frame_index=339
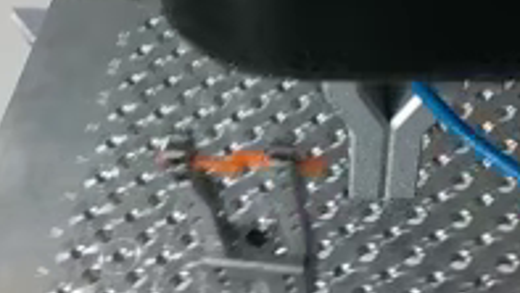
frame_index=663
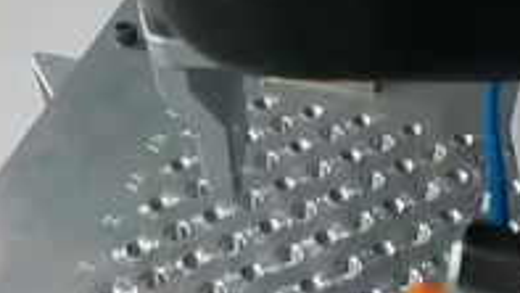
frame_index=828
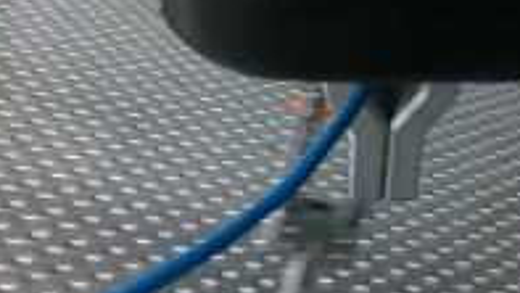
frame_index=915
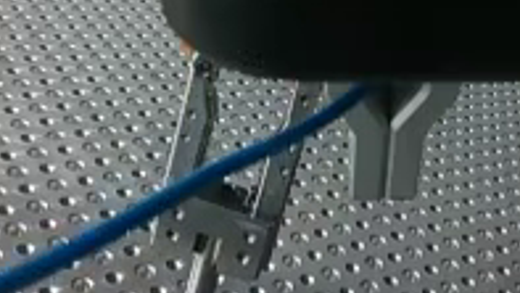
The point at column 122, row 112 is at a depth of 47 cm.
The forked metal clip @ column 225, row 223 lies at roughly 20 cm from the camera.
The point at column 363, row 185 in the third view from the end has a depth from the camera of 29 cm.
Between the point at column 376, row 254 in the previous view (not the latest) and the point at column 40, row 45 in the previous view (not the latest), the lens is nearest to the point at column 376, row 254 in the previous view (not the latest).
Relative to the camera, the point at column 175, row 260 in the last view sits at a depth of 37 cm.
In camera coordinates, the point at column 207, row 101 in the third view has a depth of 57 cm.
